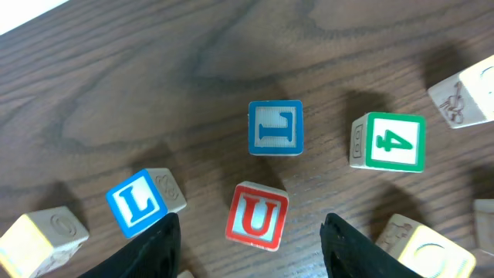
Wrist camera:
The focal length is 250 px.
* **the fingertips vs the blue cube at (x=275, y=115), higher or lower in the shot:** lower
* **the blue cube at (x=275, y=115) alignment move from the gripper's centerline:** right by 2 cm, then up by 2 cm
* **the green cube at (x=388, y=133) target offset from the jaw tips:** right by 8 cm, then up by 2 cm, then forward by 5 cm
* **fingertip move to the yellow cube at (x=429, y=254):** right by 9 cm, then down by 3 cm, then forward by 2 cm
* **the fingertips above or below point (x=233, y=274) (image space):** above
